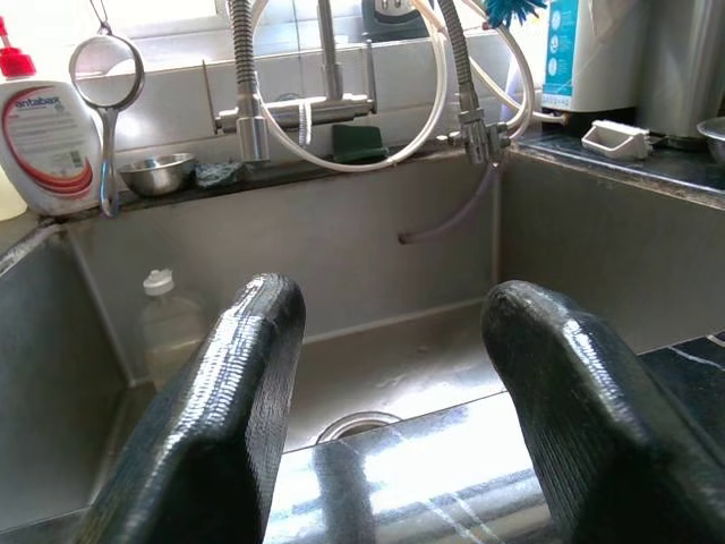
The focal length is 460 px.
[request] In terms of distance from the camera, by what margin does the point at 653,247 exceed the point at 510,489?
[reply] 257 mm
[request] In terms of distance from the camera, by what margin does the point at 101,473 exceed the point at 450,428?
[reply] 297 mm
[request] What is the direct line distance between the point at 57,358 and the soap bottle at 44,146?
[reply] 216 mm
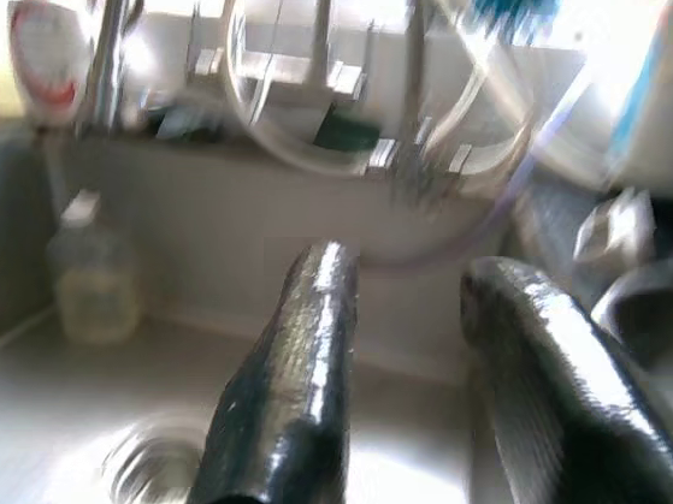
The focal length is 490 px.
[request] In terms of distance from the camera, by what margin does the point at 291,45 exceed the point at 607,230?
[reply] 201 mm
[request] In terms of distance from the camera, by what margin does the point at 46,19 exceed the point at 127,497?
[reply] 112 mm
[request] What is the direct line distance between the bottle at 92,280 and the point at 607,230?
[reply] 503 mm
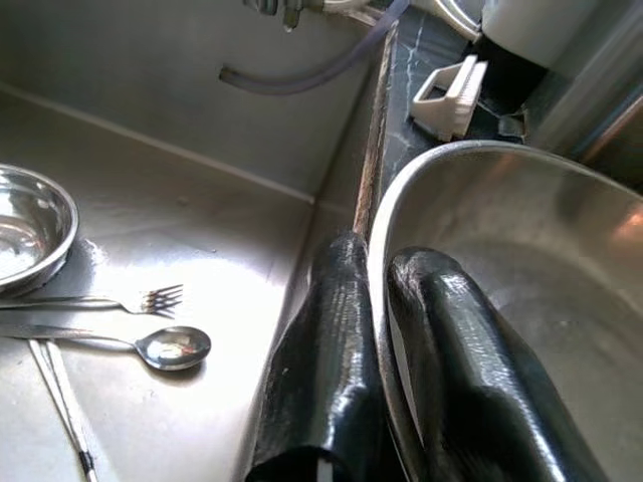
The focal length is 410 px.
[request] What is the direct line distance between the point at 173,248 and the spoon at 162,346?
[reply] 108 mm
